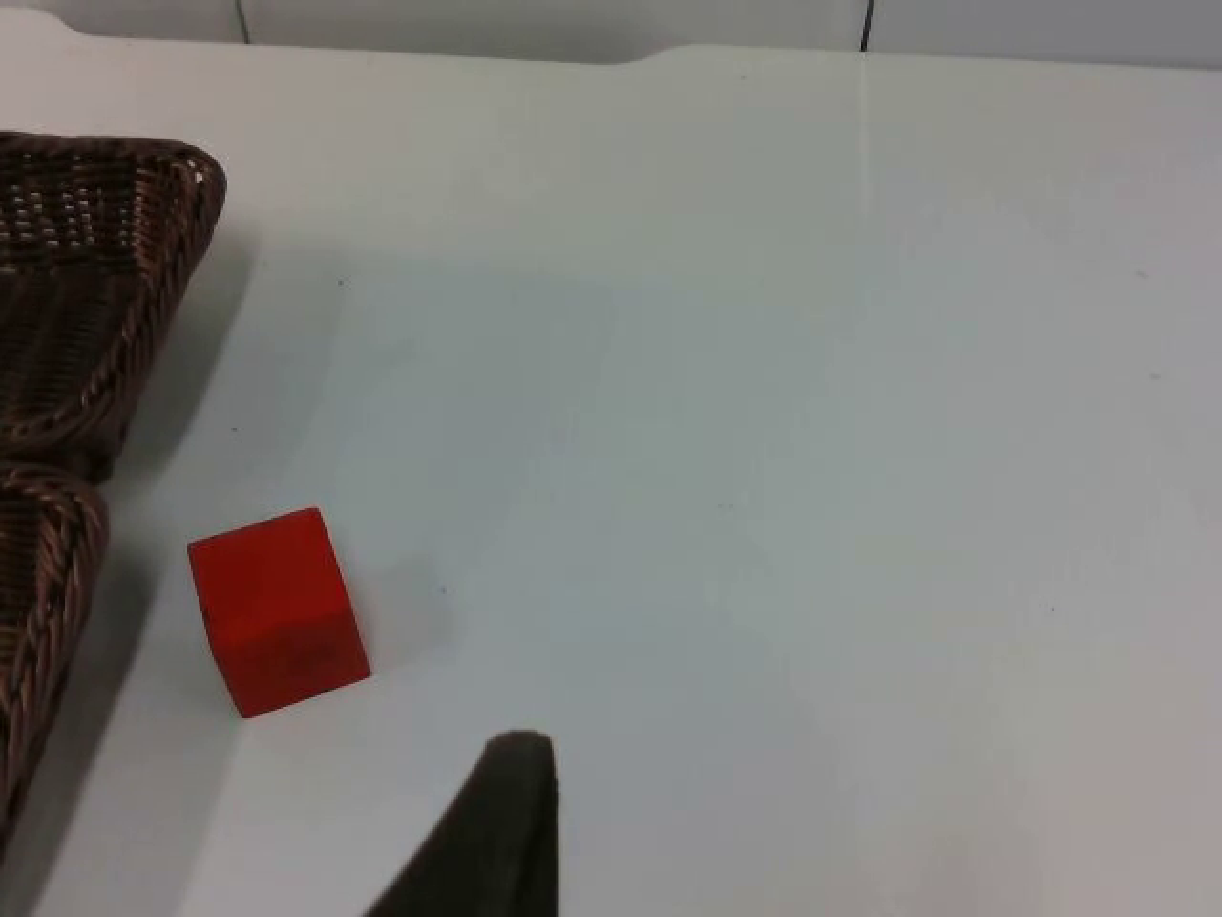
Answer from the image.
Roughly how long would you say the red cube is?
=> I'd say 0.067 meters.
How far does the camera sit from the red cube?
=> That's 0.398 meters.
